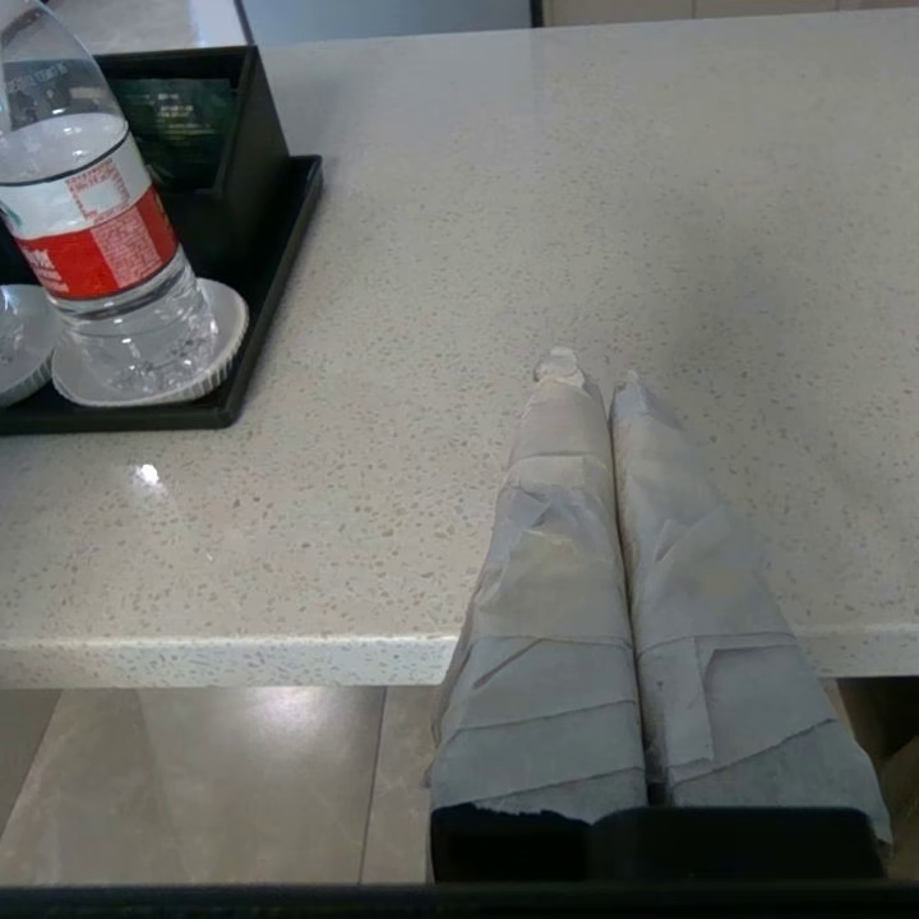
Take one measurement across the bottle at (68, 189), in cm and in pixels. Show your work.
True size ≈ 6.2 cm
Edges: (5, 222), (140, 154)
Size in the image = √((140 − 5)² + (222 − 154)²) = 151 px
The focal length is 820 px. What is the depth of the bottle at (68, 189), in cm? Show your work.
Depth = focal length × true size ÷ size in the image = 820 × 6.2 ÷ 151 = 33.7 cm
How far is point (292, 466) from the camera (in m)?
0.394
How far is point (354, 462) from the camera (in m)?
0.394
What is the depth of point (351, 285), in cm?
48.5
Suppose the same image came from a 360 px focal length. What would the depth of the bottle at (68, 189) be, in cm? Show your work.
Depth = focal length × true size ÷ size in the image = 360 × 6.2 ÷ 151 = 14.8 cm
